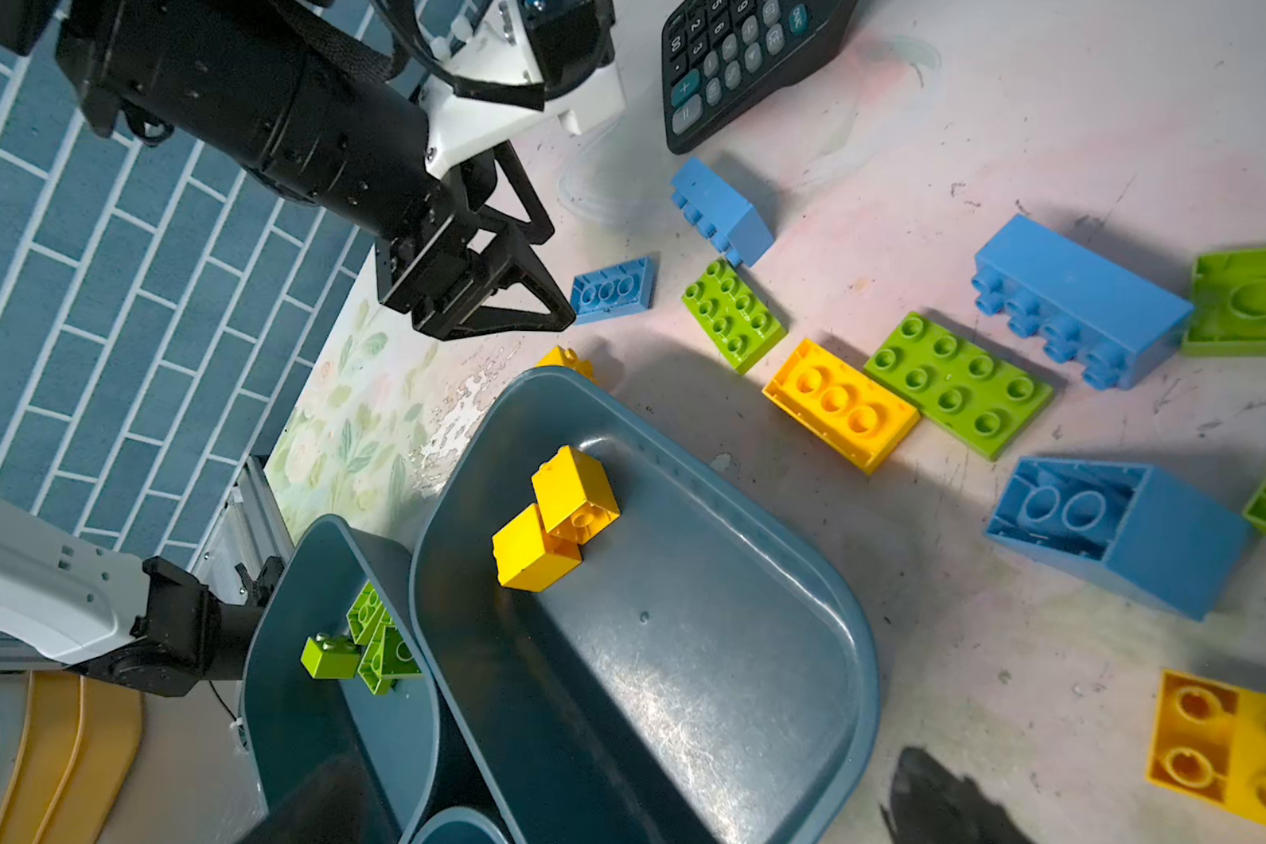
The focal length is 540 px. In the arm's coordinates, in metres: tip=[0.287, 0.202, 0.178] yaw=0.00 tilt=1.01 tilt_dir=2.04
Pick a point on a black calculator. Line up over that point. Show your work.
Black calculator: pixel (754, 29)
Going straight down, the gripper lands at: (843, 738)
Offset right in the picture ≈ 0.015 m (measured parallel to the ground, though from here the point appears left of the landing spot)
Offset up in the picture ≈ 0.362 m
Picture right, in the arm's axes = (cos(yaw), sin(yaw)) = (cos(0.00), sin(0.00)) = (1.000, 0.000)
Picture up, in the arm's axes = (-sin(yaw), cos(yaw)) = (0.000, 1.000)
Move = offset right × picture right + offset up × picture up = 0.015 × (1.000, 0.000) + 0.362 × (0.000, 1.000) = (0.015, 0.362) m
New position = tip + move = (0.287, 0.202) + (0.015, 0.362) = (0.302, 0.564) m
Length of the move = √(0.015² + 0.362²) = 0.362 m
Lined up to begin with (within 0.02 m)? 0.362 ≥ 0.02, so no
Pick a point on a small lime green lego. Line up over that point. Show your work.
Small lime green lego: pixel (743, 330)
Going straight down, the gripper lands at: (843, 738)
Offset right in the picture ≈ -0.019 m
Offset up in the picture ≈ 0.186 m
Picture right, in the arm's axes = (cos(yaw), sin(yaw)) = (cos(0.00), sin(0.00)) = (1.000, 0.000)
Picture up, in the arm's axes = (-sin(yaw), cos(yaw)) = (0.000, 1.000)
Move = offset right × picture right + offset up × picture up = -0.019 × (1.000, 0.000) + 0.186 × (0.000, 1.000) = (-0.019, 0.186) m
New position = tip + move = (0.287, 0.202) + (-0.019, 0.186) = (0.268, 0.388) m
Length of the move = √((-0.019)² + 0.186²) = 0.187 m
Lined up to begin with (within 0.02 m)? 0.187 ≥ 0.02, so no
